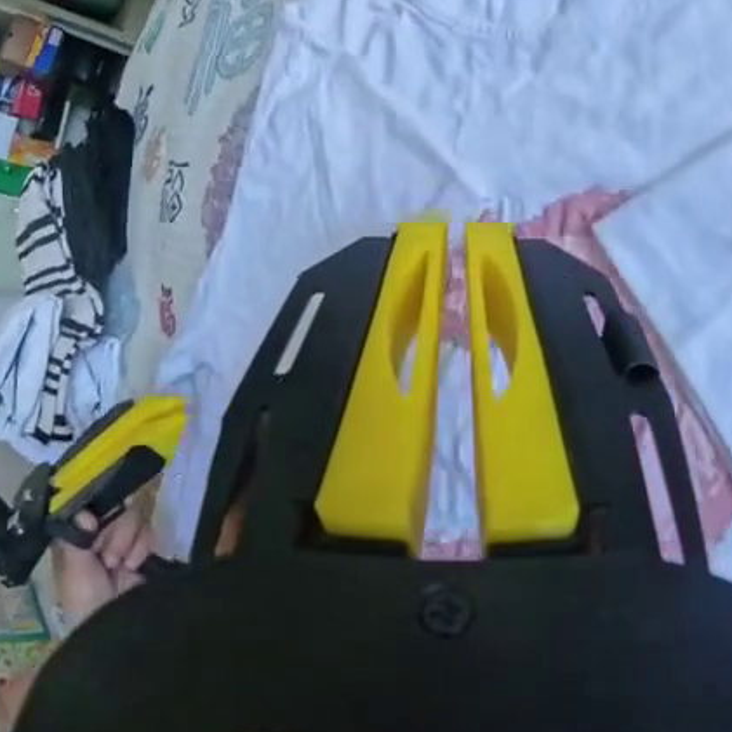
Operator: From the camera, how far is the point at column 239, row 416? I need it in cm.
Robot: 8.1 cm
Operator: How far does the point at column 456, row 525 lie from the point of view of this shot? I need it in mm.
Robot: 214 mm
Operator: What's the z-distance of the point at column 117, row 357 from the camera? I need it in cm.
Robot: 54.4 cm
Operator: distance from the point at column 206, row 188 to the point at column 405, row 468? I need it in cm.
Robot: 37.7 cm
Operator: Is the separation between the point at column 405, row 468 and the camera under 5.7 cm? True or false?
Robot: false
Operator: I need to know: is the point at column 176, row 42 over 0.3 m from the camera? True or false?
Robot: true
